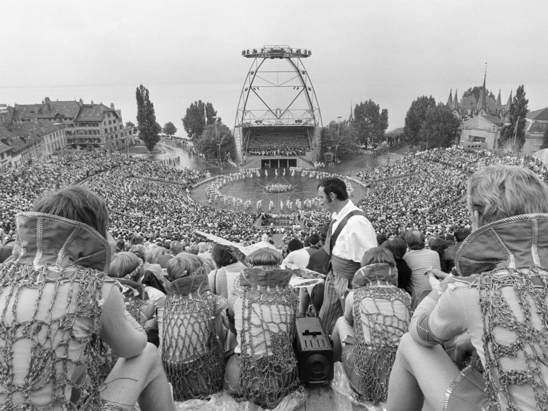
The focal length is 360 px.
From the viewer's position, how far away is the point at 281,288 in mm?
2884

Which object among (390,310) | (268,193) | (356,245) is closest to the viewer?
(390,310)

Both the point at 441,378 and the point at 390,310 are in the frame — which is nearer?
the point at 441,378

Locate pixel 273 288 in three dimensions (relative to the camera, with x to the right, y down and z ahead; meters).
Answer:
(0.00, 0.66, 2.87)

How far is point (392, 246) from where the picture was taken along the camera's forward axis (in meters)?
4.12

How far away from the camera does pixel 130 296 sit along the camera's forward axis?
10.8 ft

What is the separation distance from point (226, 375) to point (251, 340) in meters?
0.58

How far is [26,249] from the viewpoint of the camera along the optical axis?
1.80m

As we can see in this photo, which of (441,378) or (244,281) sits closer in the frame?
(441,378)

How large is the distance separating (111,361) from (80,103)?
62.7 metres

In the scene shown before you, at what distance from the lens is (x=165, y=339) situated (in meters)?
2.79

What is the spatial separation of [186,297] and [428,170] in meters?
31.7

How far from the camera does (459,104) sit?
241ft

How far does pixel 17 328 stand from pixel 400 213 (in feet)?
61.9

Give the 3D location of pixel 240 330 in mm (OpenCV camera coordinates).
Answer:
(-252, 959, 2749)

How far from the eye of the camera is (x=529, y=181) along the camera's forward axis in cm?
158

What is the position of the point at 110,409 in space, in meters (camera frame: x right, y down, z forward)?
(-0.87, 1.09, 1.95)

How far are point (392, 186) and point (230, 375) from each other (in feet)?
92.0

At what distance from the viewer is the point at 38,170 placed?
29.7 metres

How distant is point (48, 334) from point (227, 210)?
22.9m

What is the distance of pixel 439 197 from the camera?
21738mm

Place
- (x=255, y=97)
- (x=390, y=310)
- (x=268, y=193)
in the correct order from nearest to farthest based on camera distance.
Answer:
1. (x=390, y=310)
2. (x=268, y=193)
3. (x=255, y=97)

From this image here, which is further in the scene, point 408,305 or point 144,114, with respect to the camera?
point 144,114
